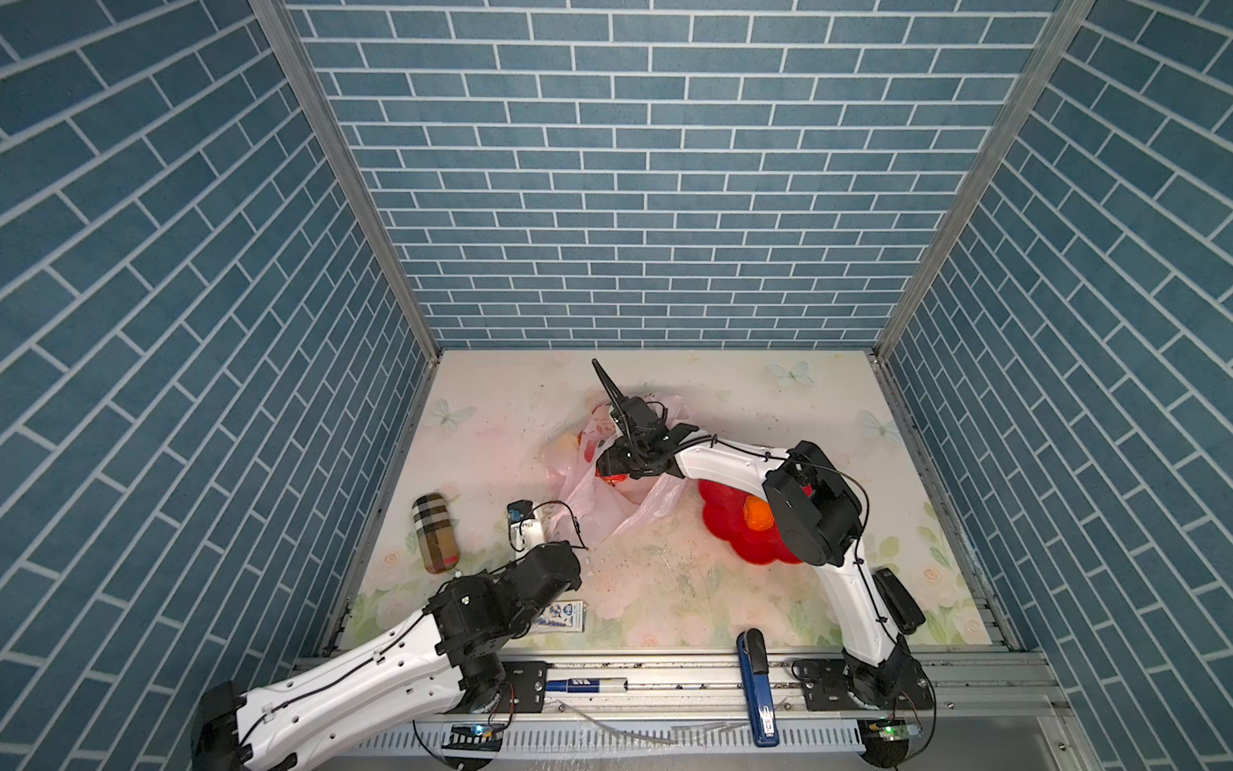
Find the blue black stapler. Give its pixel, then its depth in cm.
(752, 637), 75.8 cm
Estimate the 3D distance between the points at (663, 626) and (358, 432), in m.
0.702
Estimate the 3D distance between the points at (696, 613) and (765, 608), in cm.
12.3
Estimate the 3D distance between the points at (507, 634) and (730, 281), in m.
0.856
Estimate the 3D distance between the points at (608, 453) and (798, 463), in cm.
37.3
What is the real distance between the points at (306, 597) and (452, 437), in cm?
39.1
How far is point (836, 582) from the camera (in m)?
0.592
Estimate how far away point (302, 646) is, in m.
0.791
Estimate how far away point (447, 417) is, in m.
1.101
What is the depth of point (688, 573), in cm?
87.4
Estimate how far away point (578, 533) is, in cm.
70.5
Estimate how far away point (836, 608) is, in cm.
63.5
